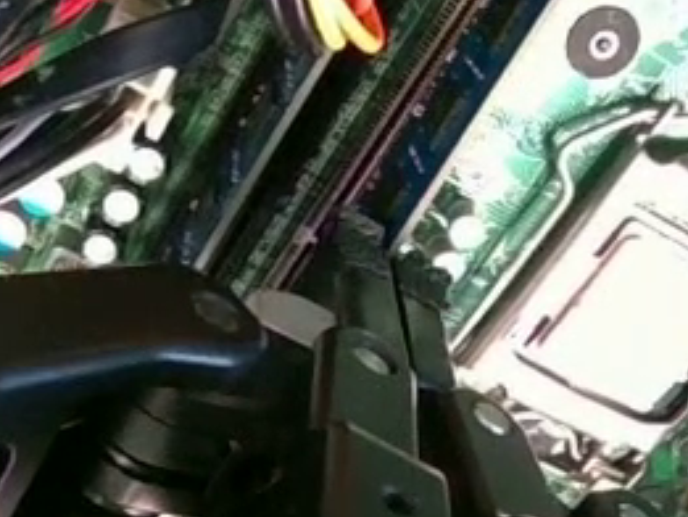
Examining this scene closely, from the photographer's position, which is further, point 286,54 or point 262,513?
point 286,54

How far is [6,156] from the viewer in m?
0.128

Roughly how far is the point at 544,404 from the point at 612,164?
0.162 feet

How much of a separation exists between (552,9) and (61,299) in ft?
0.296

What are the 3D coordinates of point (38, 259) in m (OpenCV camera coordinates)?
(-0.054, 0.000, 0.184)

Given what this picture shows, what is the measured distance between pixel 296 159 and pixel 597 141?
51mm

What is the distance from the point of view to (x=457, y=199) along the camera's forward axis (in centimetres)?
18.7

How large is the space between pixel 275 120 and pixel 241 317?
0.045 metres

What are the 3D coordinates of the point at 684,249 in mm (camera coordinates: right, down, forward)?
(61, -1, 191)

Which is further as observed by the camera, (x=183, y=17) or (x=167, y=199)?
(x=167, y=199)

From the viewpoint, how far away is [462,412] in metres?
0.123

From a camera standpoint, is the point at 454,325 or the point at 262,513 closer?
the point at 262,513

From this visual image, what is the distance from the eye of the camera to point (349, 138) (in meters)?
0.177

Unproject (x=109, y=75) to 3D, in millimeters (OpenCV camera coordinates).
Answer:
(-27, -21, 123)

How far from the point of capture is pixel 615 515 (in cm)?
11.8

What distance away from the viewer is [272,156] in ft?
0.580

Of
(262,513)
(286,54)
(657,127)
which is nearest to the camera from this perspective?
(262,513)

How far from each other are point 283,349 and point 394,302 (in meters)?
0.026

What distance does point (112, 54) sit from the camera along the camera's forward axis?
12.4 centimetres

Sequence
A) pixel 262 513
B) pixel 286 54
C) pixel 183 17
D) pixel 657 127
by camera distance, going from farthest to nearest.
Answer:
pixel 657 127 > pixel 286 54 > pixel 183 17 > pixel 262 513

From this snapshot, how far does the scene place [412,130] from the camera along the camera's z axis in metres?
0.174

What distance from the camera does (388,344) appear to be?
0.127 m

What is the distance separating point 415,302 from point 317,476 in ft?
0.205
